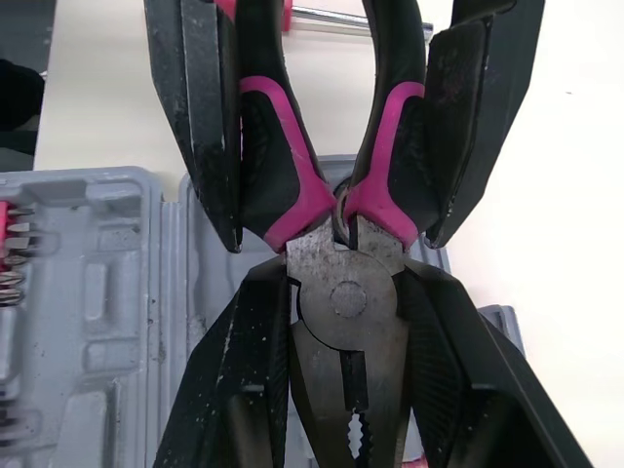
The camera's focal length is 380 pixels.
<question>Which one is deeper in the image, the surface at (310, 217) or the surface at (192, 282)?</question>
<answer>Looks like the surface at (192, 282).</answer>
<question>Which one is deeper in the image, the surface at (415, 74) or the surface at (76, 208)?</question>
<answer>Looks like the surface at (76, 208).</answer>
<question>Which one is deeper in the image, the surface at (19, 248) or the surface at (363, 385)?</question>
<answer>Looks like the surface at (19, 248).</answer>
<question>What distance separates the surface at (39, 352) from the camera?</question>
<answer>About 0.162 m from the camera.</answer>
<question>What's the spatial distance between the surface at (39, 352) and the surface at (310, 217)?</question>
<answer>Looks like 0.151 m.</answer>
